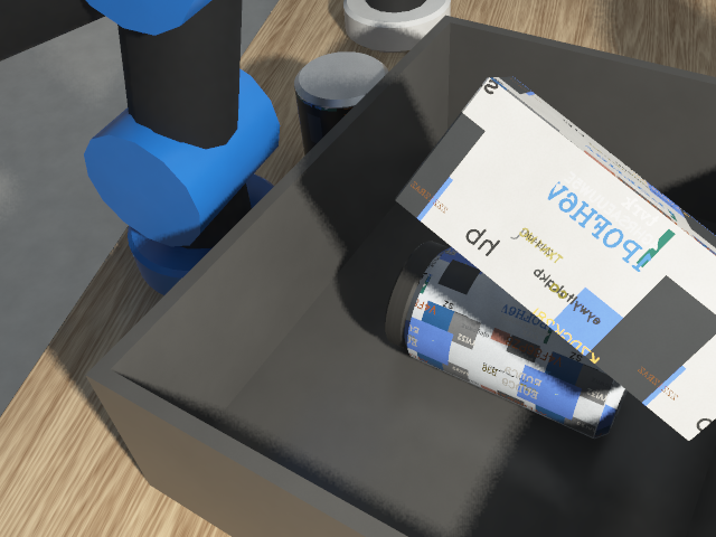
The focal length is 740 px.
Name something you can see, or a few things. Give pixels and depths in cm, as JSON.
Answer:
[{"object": "jar", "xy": [495, 341], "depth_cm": 43.5}, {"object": "box", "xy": [602, 256], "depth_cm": 32.2}]

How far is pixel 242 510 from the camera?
385 mm

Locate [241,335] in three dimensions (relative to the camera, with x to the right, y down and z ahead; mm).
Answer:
(-76, 43, 477)

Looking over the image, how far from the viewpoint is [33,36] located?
437 millimetres

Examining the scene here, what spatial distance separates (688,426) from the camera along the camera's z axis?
328mm

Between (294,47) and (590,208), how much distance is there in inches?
22.11

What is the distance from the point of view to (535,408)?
44.3cm

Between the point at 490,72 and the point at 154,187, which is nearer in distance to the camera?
the point at 154,187

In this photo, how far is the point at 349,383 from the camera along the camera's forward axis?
0.501 m

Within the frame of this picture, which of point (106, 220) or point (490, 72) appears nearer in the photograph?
point (490, 72)

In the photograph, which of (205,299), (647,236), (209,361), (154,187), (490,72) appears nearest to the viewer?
(647,236)

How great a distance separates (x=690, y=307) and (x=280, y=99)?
1.691 ft

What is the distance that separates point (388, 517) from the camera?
0.435 m

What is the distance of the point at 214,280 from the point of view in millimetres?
429

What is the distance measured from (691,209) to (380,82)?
0.873 ft

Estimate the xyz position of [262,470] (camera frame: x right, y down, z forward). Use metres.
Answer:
(-0.043, 0.091, 0.332)

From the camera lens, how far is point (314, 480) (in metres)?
0.454

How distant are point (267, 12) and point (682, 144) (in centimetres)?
205.3
